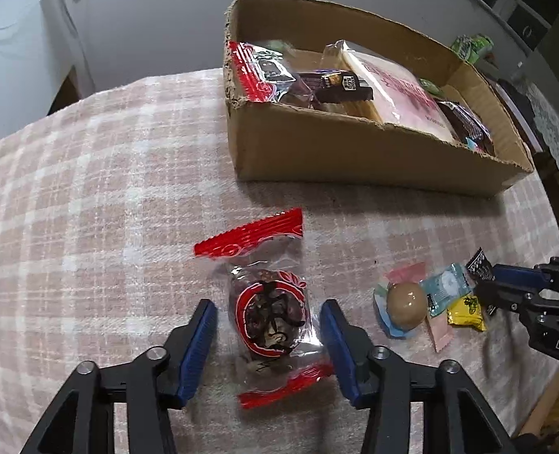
Could you estimate how far the spot at pixel (426, 317) is from the camera? I need it in metres.
0.134 meters
What's the depth to the spot at pixel (111, 134)? I need it in metres.
0.147 meters
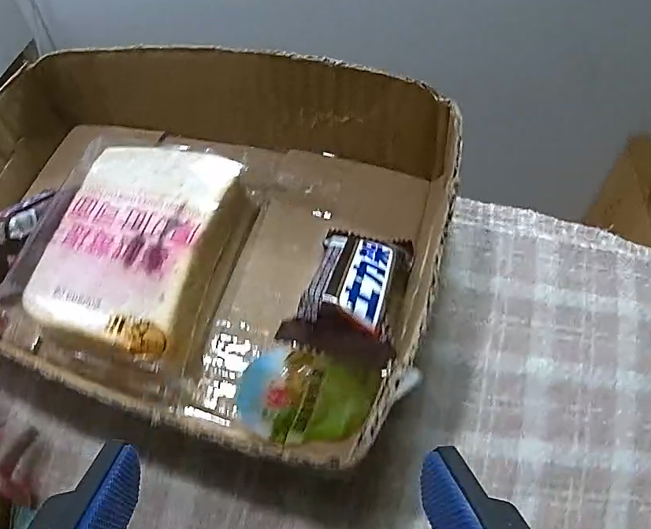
Could you estimate how far the spot at pixel (370, 94) is from the camera? I need it in metres.
0.223 meters
What's the depth to the spot at pixel (199, 486)? I need it in metres.
0.182 meters
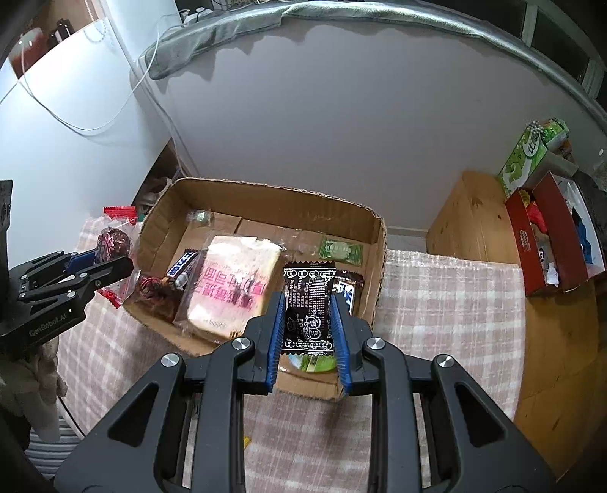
Could you estimate how far the spot at pixel (324, 157) is from the camera? I need it in metres.
0.683 meters
What's the depth to the spot at pixel (151, 271)? I need it in metres.
0.247 meters
